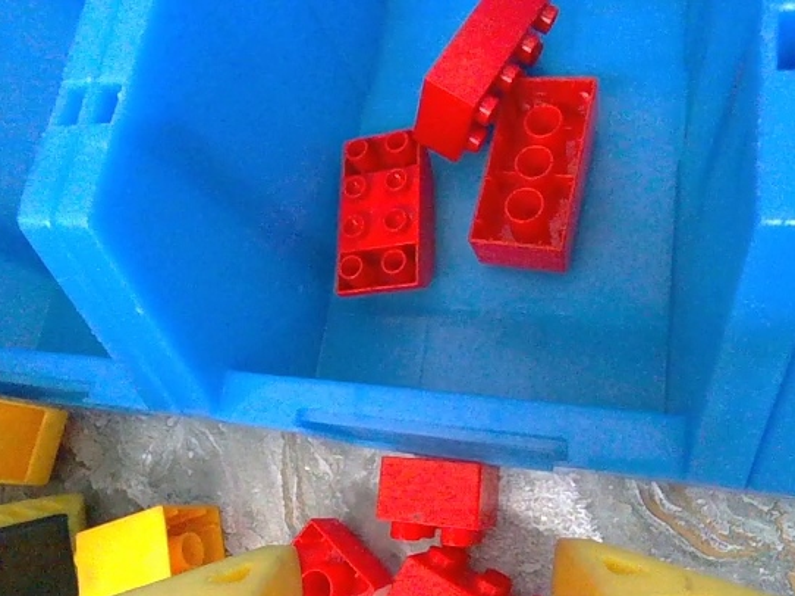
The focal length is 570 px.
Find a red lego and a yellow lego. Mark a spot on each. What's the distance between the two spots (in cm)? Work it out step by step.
Red lego: pixel (496, 43), depth ~ 18.9 cm
Yellow lego: pixel (141, 549), depth ~ 19.5 cm
Gap across the image ~ 20.9 cm
Depth gap = 19.5 - 18.9 = 0.6 cm
Total distance = sqrt(gap across the image**2 + depth gap**2) = sqrt(20.9**2 + 0.6**2) = 20.9 cm
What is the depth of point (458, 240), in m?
0.219
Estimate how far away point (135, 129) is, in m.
0.137
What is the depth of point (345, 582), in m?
0.182
